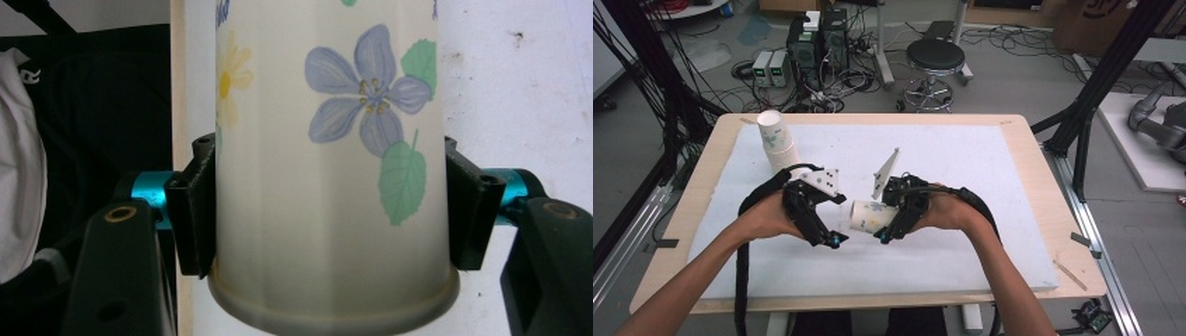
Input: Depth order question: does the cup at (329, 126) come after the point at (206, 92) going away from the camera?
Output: No.
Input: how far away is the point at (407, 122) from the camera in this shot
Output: Roughly 6.4 cm from the viewpoint.
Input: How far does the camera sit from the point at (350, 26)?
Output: 6.1 cm or so.
